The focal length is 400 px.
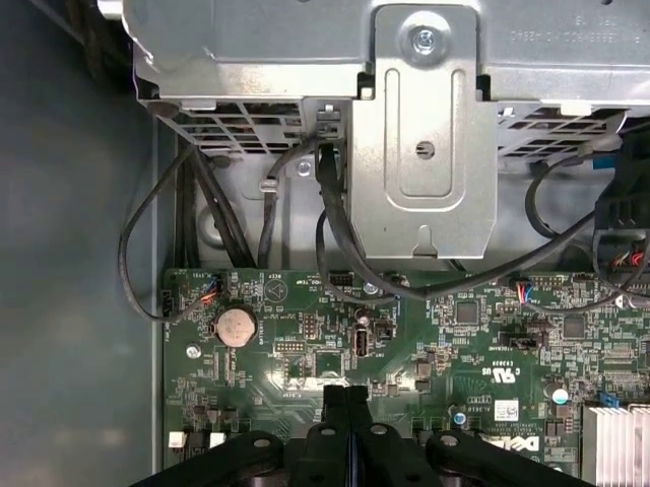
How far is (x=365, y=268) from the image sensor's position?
15.6 cm

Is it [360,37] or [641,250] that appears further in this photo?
[641,250]

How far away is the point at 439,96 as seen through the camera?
0.434ft

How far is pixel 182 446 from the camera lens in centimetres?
20.2

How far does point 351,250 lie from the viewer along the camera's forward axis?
148 millimetres

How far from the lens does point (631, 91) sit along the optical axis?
0.136 metres

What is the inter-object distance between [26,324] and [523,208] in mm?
234

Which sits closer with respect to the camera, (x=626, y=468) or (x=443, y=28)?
(x=443, y=28)

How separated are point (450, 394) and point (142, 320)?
0.164m

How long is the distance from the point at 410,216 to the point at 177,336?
0.147 meters

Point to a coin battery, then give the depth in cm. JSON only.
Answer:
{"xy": [234, 326], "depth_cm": 20.9}

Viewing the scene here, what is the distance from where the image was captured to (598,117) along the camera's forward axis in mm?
152

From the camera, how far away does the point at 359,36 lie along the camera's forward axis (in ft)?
0.434

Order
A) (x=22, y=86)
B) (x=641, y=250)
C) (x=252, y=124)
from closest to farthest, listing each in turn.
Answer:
1. (x=22, y=86)
2. (x=252, y=124)
3. (x=641, y=250)

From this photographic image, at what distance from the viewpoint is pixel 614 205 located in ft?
0.528

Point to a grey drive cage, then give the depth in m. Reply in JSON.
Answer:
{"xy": [426, 121], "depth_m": 0.132}

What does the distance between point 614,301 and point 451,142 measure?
154 millimetres

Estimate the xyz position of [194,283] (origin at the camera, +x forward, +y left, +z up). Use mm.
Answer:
(214, 68, -19)

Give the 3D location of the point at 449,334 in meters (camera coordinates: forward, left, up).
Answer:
(0.215, -0.068, -0.046)
